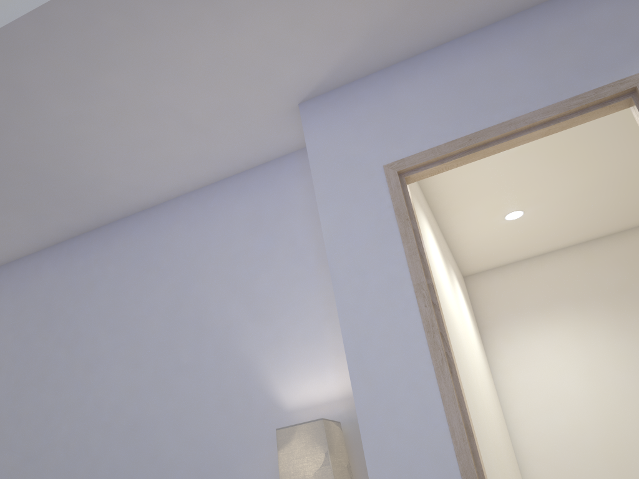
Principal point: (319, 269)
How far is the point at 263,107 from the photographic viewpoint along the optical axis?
93.9 inches

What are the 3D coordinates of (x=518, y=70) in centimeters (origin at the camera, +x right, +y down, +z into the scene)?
(74, -74, 205)

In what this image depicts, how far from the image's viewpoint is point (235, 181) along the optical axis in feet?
9.15

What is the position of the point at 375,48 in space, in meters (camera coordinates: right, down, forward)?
(0.22, -0.87, 2.18)

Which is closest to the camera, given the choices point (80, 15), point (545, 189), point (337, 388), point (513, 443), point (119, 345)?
point (80, 15)

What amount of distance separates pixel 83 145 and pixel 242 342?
3.64ft

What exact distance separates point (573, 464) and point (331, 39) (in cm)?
347

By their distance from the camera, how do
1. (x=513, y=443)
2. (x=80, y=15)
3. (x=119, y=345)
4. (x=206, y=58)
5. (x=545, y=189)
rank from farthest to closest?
(x=513, y=443) > (x=545, y=189) > (x=119, y=345) > (x=206, y=58) > (x=80, y=15)

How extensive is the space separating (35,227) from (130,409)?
1140mm

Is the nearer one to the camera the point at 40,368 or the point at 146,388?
the point at 146,388

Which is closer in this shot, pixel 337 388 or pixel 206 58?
pixel 206 58

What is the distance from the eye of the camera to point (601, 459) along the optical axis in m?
3.94

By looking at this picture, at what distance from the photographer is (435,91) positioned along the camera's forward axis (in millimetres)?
2159

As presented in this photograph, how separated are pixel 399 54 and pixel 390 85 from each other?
0.41 feet

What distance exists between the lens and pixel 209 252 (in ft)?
8.88

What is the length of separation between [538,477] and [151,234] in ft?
10.6

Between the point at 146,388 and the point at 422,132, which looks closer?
the point at 422,132

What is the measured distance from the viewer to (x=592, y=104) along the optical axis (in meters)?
1.92

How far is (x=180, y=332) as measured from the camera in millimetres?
2620

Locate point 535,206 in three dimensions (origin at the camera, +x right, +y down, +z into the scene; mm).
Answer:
(1454, -420, 3716)

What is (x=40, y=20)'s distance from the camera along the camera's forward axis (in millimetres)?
1824

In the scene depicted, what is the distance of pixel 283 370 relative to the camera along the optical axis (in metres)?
2.36

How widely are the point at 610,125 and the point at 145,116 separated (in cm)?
238
